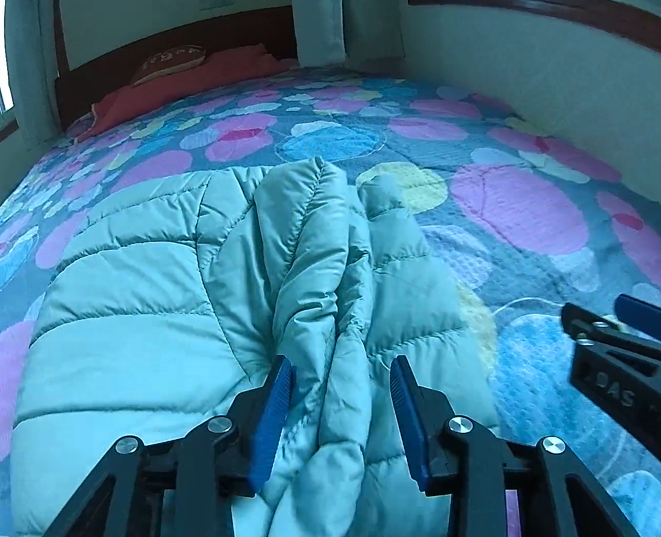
the spot at pixel <79, 289> distance from lens:
14 cm
the spot at pixel <392, 236> distance from lens:
19 cm
the spot at pixel <315, 294> distance from lens:
14 cm
the spot at pixel <568, 226> distance from lens:
27 cm
the spot at pixel <261, 34> distance from lens:
138 cm
the spot at pixel <232, 53> distance from lens:
124 cm
the spot at pixel <131, 74> observed depth:
121 cm
dist the spot at pixel <131, 74> to the spot at pixel <315, 294>:
184 cm
